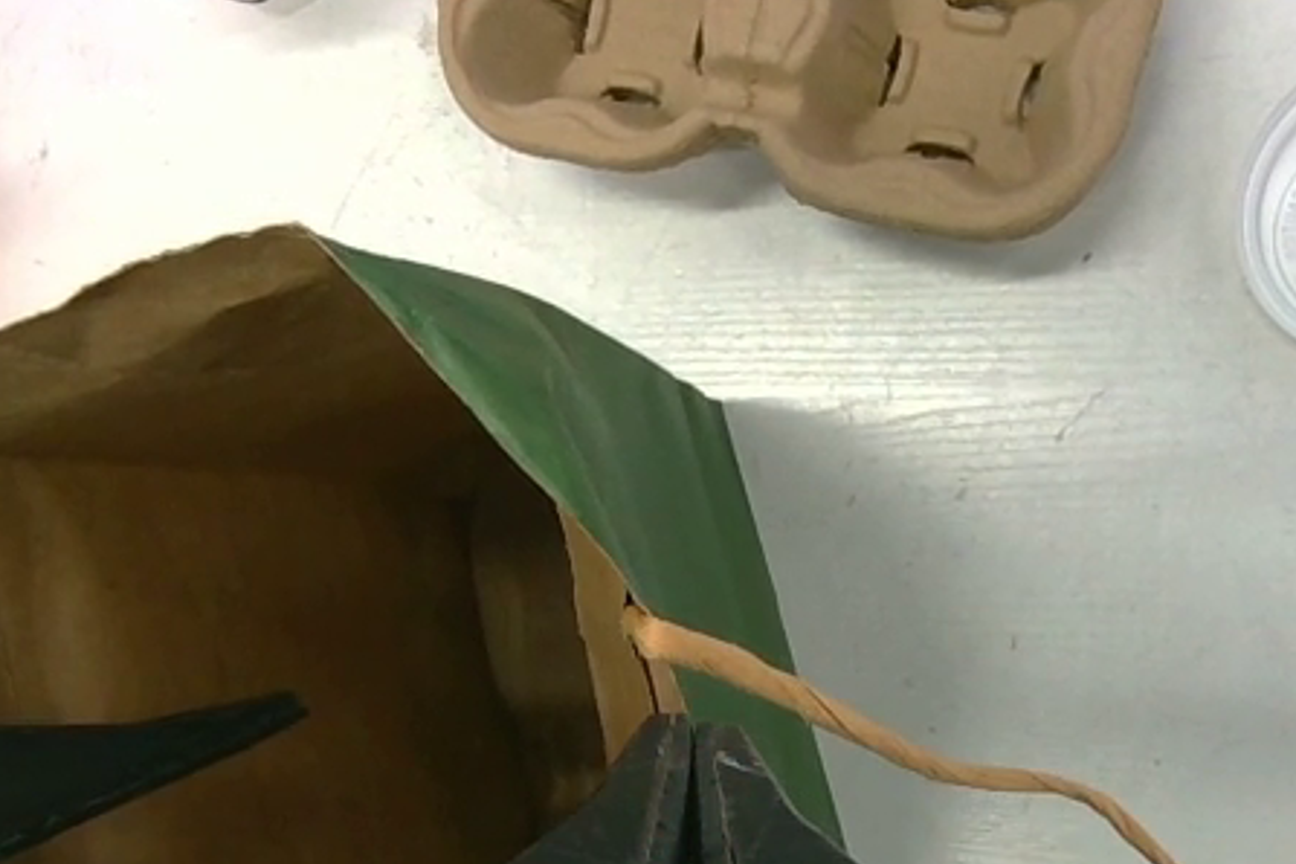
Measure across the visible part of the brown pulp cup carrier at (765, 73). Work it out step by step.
True size ~ 20.8 cm
Edge pixels: (447, 73), (1137, 73)
Size in pixels = 1137 - 447 = 690 px
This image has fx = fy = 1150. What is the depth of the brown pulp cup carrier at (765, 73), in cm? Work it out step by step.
Distance = focal length * true size / size in pixels = 1150 * 20.8 / 690 = 34.7 cm
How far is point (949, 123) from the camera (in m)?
0.36
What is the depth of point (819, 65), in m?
0.33
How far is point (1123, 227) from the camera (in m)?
0.35
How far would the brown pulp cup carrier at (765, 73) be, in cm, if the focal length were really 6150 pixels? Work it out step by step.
Distance = focal length * true size / size in pixels = 6150 * 20.8 / 690 = 185.4 cm
